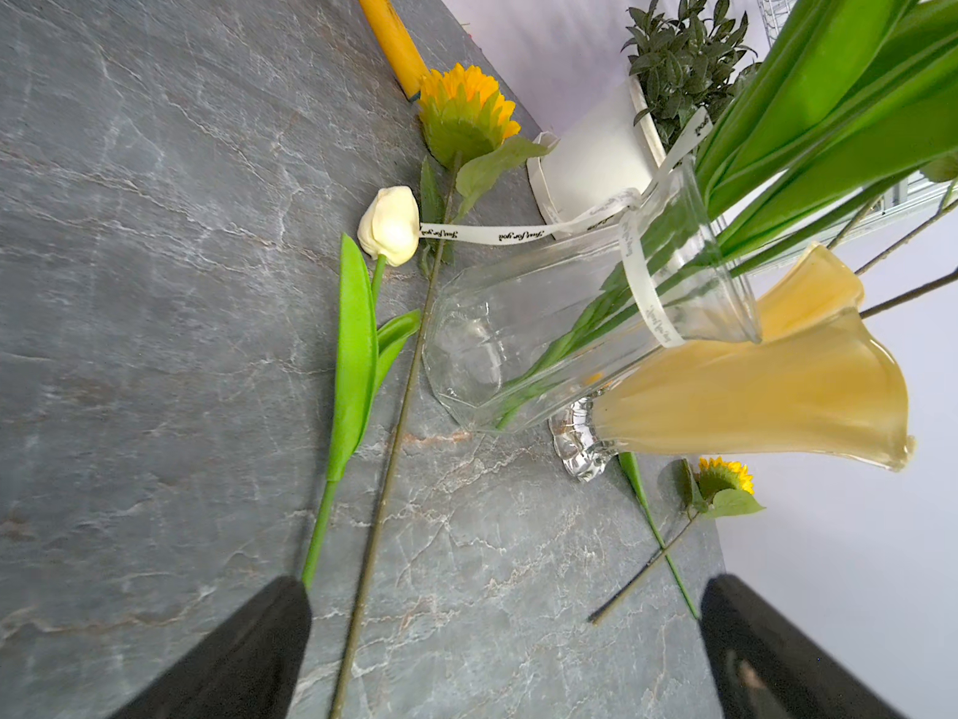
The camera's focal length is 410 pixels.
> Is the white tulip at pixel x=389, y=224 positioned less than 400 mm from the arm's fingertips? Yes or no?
Yes
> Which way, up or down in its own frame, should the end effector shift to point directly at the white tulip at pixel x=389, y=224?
It's up.
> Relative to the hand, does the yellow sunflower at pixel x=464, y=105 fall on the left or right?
Left, I think.
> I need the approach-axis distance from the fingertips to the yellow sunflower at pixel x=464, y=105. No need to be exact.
Looks like 30 cm.
